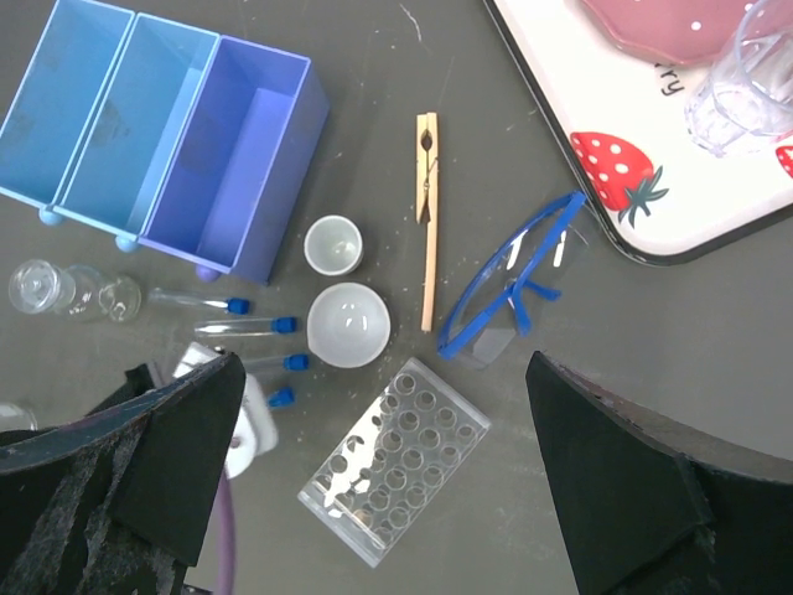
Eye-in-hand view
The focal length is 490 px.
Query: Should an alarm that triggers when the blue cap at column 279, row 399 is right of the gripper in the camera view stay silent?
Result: Yes.
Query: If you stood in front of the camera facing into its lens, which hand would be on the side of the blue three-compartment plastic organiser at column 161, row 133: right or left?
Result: Right.
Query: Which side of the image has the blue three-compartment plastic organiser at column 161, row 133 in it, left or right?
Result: Left.
